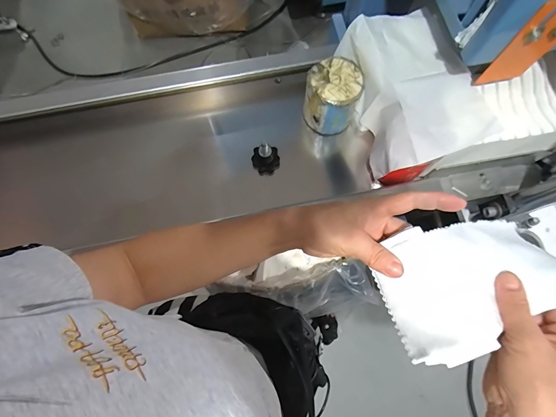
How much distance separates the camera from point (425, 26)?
1.487 feet

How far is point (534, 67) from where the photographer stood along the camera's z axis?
43.1cm

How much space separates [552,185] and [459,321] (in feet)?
1.074

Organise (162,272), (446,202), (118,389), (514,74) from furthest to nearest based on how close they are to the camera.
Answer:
1. (514,74)
2. (162,272)
3. (446,202)
4. (118,389)

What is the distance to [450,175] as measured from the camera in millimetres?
519

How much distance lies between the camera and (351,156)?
0.607 m

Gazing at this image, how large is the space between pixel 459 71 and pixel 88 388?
0.538 m

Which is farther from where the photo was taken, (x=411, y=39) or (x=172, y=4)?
(x=172, y=4)

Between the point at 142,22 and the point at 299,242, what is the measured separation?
173.4 cm

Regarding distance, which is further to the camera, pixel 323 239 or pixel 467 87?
pixel 467 87

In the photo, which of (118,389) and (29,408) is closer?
(29,408)

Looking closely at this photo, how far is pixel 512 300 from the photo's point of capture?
0.871 feet

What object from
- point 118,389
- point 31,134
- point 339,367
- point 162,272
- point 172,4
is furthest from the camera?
point 172,4

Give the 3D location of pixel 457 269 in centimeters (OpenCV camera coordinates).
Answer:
(16.7, 5.7, 28.2)

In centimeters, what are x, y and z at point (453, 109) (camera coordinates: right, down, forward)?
(23.8, -13.5, 41.2)

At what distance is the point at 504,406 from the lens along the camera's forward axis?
0.804 ft

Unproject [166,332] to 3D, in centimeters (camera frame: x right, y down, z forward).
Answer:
(-8.8, 9.8, 24.0)

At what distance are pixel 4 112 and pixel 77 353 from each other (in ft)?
1.690

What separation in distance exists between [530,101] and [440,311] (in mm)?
352

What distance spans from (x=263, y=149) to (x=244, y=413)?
35.8 centimetres

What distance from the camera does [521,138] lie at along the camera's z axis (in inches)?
16.12

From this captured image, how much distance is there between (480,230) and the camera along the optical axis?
0.979 feet

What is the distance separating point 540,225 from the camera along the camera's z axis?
0.635 meters
